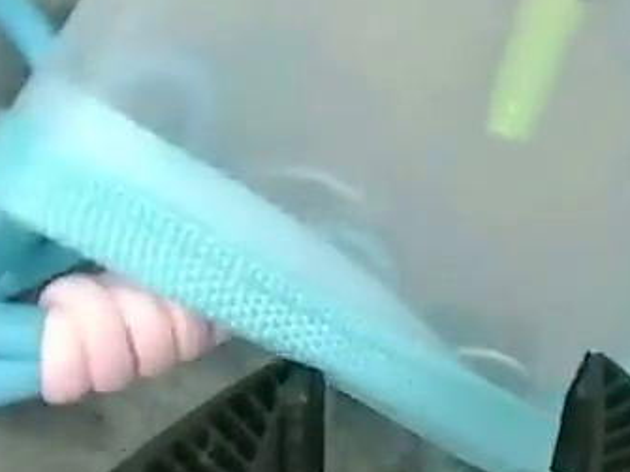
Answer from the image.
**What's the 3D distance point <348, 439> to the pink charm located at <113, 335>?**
51 millimetres

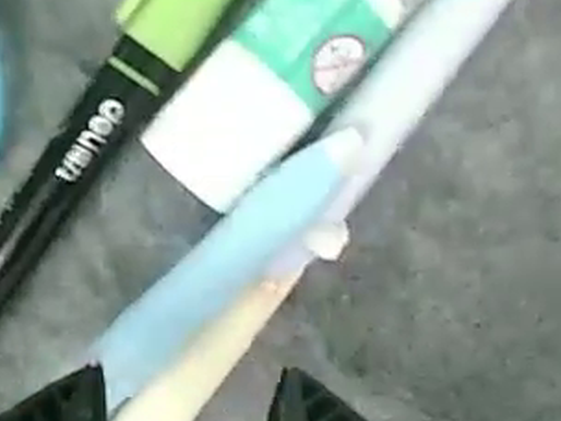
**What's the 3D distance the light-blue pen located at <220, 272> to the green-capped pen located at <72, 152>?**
32 millimetres

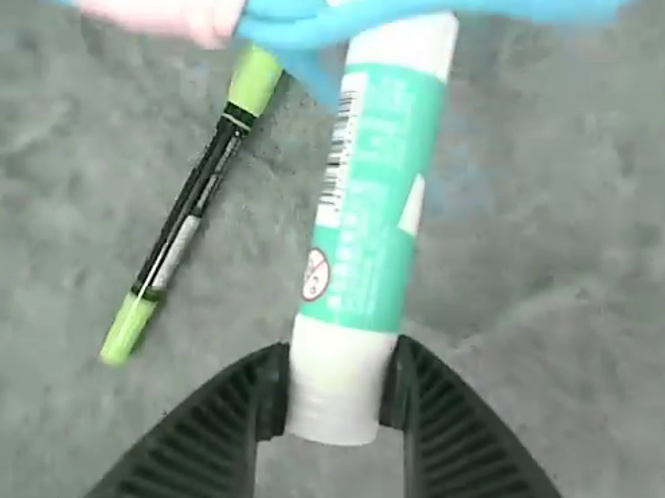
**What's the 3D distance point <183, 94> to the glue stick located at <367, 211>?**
120 millimetres

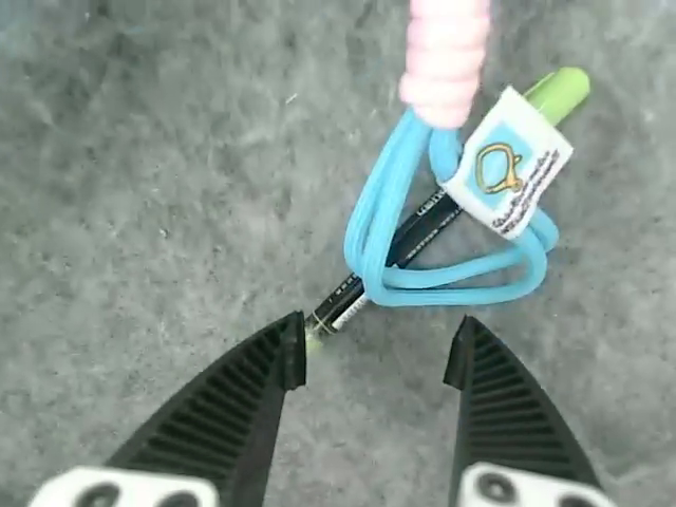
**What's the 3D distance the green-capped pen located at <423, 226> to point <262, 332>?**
64 millimetres

